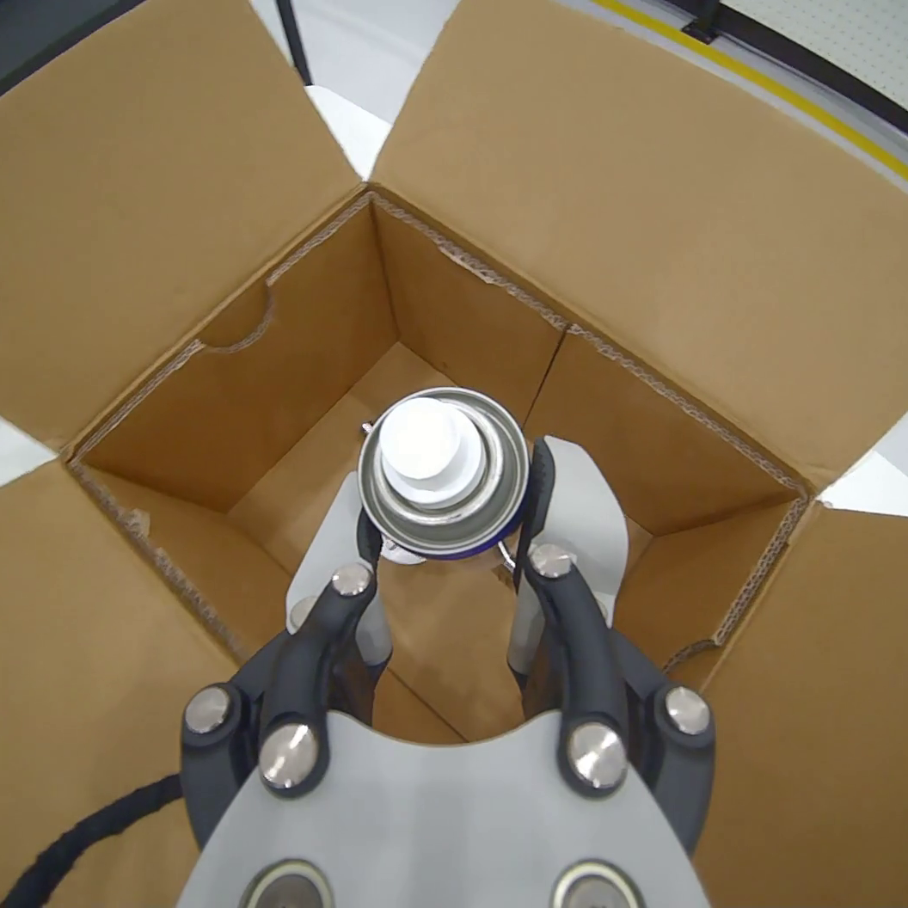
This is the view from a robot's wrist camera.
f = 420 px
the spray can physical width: 0.04 metres
